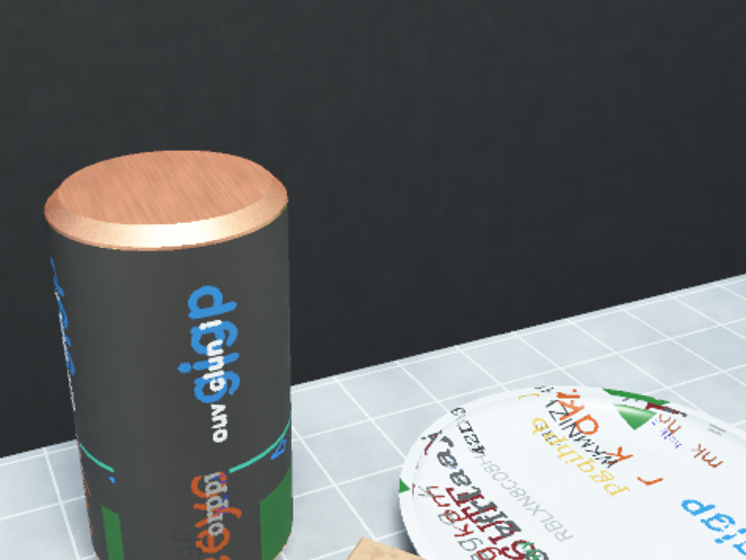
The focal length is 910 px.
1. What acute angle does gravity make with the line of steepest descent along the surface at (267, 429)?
0 degrees
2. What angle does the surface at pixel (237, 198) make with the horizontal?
0 degrees
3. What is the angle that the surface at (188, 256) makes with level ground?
89 degrees
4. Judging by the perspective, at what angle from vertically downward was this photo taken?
64 degrees
